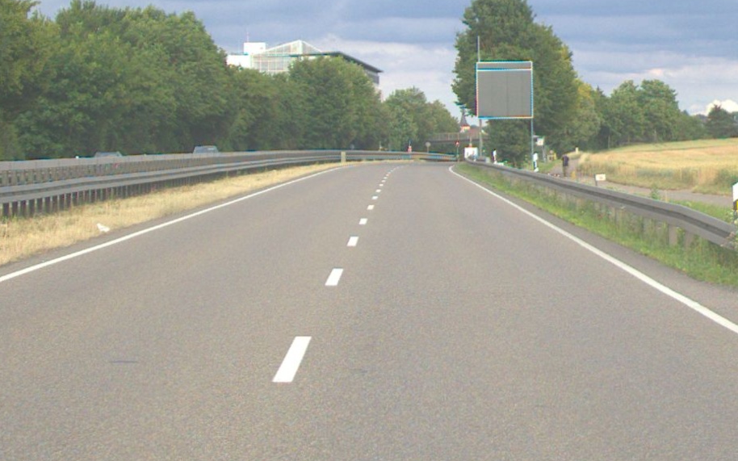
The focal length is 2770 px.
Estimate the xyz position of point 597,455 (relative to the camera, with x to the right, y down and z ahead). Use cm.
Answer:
(113, 111, 1374)

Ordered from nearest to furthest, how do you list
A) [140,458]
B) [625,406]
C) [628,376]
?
1. [140,458]
2. [625,406]
3. [628,376]

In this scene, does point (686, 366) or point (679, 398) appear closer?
point (679, 398)

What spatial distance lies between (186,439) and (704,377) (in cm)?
496

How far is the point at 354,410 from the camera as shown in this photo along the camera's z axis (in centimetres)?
1609

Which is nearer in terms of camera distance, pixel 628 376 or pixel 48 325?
pixel 628 376

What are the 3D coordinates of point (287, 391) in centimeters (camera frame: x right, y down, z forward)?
(-51, 99, 1719)

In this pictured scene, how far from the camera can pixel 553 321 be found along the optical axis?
942 inches

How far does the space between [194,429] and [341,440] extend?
87 centimetres

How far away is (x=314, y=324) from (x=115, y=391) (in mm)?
6206

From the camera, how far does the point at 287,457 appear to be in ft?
44.8

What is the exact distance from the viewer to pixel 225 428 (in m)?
15.0

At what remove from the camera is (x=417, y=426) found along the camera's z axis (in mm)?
15128

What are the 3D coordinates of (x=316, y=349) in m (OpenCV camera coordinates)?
(-0.39, 0.86, 20.20)

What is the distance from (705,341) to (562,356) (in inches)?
69.3

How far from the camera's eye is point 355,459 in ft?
44.6

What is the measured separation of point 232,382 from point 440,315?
6.95 m

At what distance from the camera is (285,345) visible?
20934 millimetres

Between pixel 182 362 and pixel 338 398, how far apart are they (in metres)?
2.76

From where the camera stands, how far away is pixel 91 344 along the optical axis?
20803 mm

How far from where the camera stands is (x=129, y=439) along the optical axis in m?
14.6

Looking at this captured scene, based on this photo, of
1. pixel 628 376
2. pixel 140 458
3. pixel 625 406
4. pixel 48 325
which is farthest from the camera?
pixel 48 325

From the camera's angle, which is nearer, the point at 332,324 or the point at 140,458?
the point at 140,458
